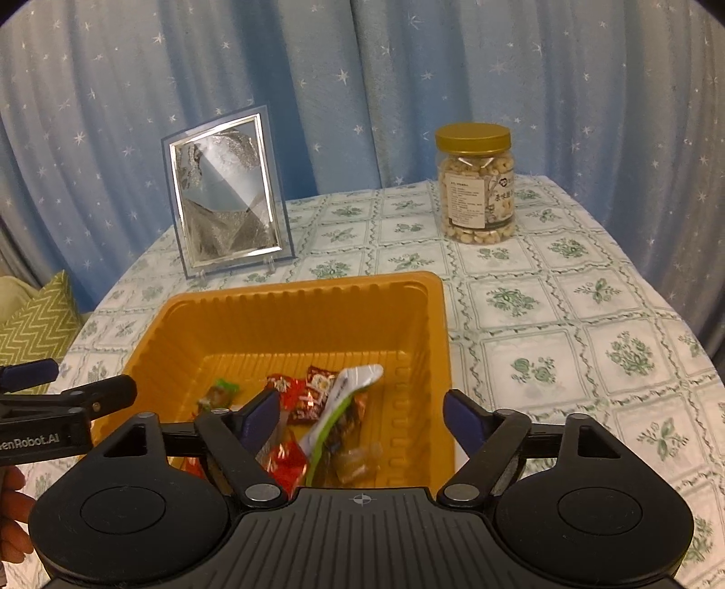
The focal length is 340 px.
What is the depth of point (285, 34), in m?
0.425
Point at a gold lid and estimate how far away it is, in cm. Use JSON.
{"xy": [459, 137], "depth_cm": 33.8}
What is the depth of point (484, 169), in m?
0.348
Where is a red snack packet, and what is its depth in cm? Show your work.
Location: (311, 403)
Edges: (302, 423), (323, 369)
Size in pixels = sqrt((323 - 302)^2 + (423 - 369)^2) = 58 px
True size: about 4.7 cm
Depth = focal length * true size / size in pixels = 340 * 4.7 / 58 = 27.6 cm
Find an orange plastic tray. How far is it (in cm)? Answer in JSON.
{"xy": [240, 336], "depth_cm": 31.9}
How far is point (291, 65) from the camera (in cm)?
46.9
